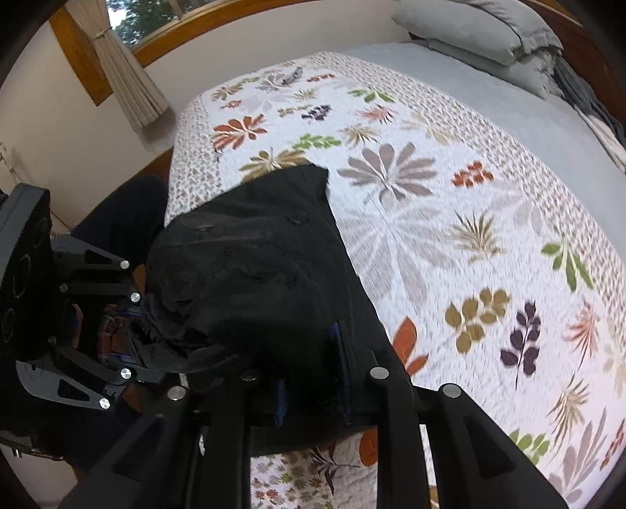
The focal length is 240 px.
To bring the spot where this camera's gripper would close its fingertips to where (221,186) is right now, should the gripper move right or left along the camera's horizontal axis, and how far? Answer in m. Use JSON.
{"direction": "left", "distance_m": 0.184}

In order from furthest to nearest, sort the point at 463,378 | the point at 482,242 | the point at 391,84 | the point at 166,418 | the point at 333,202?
the point at 391,84 → the point at 333,202 → the point at 482,242 → the point at 463,378 → the point at 166,418

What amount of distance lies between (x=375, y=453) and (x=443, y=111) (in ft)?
2.24

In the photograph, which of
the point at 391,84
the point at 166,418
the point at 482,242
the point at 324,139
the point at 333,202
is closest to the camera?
the point at 166,418

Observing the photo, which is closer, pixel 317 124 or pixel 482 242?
pixel 482 242

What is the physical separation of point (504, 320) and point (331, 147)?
41.9cm

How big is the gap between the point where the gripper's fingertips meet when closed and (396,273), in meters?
0.18

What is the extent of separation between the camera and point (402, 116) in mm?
464

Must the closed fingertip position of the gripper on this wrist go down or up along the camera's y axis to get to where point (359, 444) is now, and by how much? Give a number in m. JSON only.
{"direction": "down", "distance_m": 0.143}

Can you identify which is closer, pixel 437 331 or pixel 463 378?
pixel 463 378

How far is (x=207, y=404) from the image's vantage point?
2.54 inches

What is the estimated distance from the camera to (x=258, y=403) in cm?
6.9

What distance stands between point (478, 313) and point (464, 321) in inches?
0.86

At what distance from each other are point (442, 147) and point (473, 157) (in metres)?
0.07

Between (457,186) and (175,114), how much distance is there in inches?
67.40

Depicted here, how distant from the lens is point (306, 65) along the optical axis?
71.5 cm

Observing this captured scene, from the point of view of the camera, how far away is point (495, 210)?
0.938ft

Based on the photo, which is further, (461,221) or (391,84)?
(391,84)

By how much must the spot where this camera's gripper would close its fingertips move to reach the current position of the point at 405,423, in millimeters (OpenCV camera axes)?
(26, 10, -73)

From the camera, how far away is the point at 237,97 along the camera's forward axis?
65.7 cm

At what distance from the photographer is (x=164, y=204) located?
480 mm

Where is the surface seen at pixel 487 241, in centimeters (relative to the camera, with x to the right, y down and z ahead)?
(23.7, -3.2, 26.4)

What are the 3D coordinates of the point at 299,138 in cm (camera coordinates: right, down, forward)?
(-2.9, -27.7, 47.1)

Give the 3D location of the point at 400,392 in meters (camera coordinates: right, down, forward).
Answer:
(0.029, 0.043, 0.069)

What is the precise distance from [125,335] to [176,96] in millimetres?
1674

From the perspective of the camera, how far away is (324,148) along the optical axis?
0.44 metres

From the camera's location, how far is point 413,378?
0.696ft
